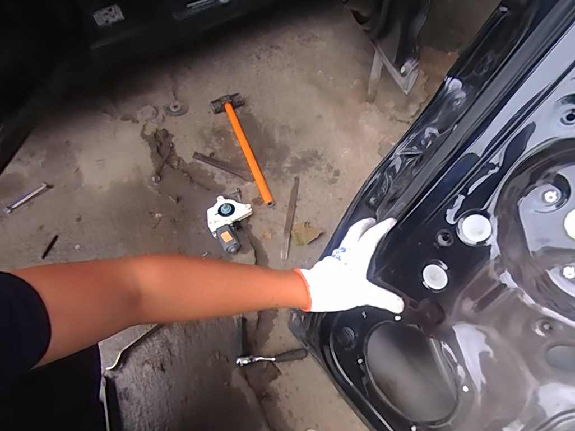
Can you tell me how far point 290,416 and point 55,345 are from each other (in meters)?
0.499

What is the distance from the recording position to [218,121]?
1052 millimetres

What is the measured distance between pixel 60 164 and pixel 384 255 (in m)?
1.009

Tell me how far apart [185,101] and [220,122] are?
0.142 meters

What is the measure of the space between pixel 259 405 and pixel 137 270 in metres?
0.446

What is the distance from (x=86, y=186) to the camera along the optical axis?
0.959 metres

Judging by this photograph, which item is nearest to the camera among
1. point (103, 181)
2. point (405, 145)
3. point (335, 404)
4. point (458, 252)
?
point (458, 252)

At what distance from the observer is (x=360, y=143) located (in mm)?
961

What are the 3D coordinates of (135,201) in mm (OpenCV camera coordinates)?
(-424, -38, 924)

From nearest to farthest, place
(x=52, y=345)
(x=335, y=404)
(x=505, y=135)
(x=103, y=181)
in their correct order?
(x=52, y=345), (x=505, y=135), (x=335, y=404), (x=103, y=181)

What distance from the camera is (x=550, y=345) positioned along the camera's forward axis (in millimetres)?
378

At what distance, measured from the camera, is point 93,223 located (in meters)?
0.919

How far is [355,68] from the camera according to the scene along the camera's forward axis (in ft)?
3.701

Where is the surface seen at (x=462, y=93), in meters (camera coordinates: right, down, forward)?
(0.247, -0.172, 0.467)

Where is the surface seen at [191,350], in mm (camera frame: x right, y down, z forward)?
(-207, 292, 713)

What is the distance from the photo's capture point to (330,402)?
25.65 inches

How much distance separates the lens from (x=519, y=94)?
34.5 centimetres

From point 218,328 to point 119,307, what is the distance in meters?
0.426

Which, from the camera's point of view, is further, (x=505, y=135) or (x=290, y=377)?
(x=290, y=377)

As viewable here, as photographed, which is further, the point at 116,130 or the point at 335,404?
the point at 116,130

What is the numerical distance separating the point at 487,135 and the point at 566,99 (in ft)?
0.238

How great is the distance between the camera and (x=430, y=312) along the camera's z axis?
1.417ft
